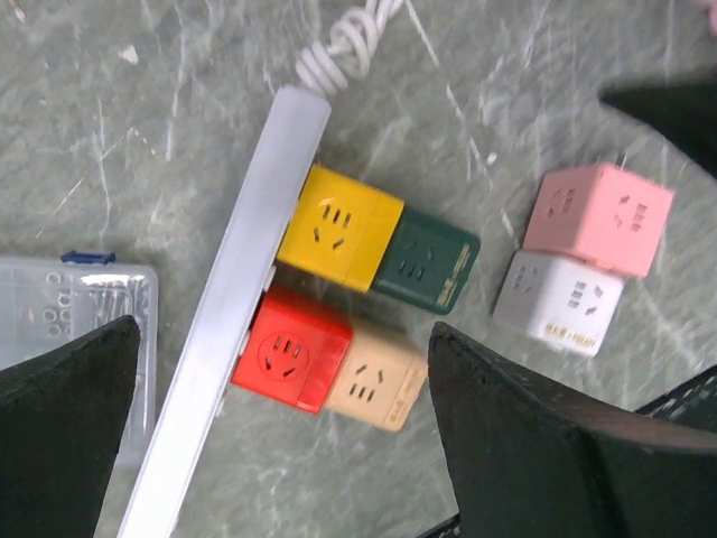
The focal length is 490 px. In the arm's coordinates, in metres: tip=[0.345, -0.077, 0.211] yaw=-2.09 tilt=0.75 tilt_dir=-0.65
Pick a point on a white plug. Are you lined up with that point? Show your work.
White plug: pixel (557, 303)
Going straight down, the gripper lands at: (266, 272)
Offset right in the image ≈ 0.190 m
Offset up in the image ≈ -0.025 m
Image right, in the arm's axes = (cos(yaw), sin(yaw)) = (cos(-2.09), sin(-2.09)) = (-0.496, -0.868)
Image up, in the arm's axes = (-sin(yaw), cos(yaw)) = (0.868, -0.496)
Move = offset right * image right + offset up * image up = 0.190 * (-0.496, -0.868) + (-0.025) * (0.868, -0.496) = (-0.116, -0.153) m
Goal = tip + move = (0.345, -0.077) + (-0.116, -0.153) = (0.229, -0.230) m
Distance to move = sqrt((-0.116)^2 + (-0.153)^2) = 0.192 m
Lined up (within 0.02 m)? 0.192 >= 0.02, so no
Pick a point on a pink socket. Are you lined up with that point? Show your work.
Pink socket: pixel (603, 207)
Going straight down, the gripper lands at: (266, 272)
Offset right in the image ≈ 0.213 m
Offset up in the image ≈ 0.038 m
Image right, in the arm's axes = (cos(yaw), sin(yaw)) = (cos(-2.09), sin(-2.09)) = (-0.496, -0.868)
Image up, in the arm's axes = (-sin(yaw), cos(yaw)) = (0.868, -0.496)
Move = offset right * image right + offset up * image up = 0.213 * (-0.496, -0.868) + 0.038 * (0.868, -0.496) = (-0.073, -0.204) m
Goal = tip + move = (0.345, -0.077) + (-0.073, -0.204) = (0.272, -0.281) m
Distance to move = sqrt((-0.073)^2 + (-0.204)^2) = 0.217 m
Lined up (within 0.02 m)? 0.217 >= 0.02, so no
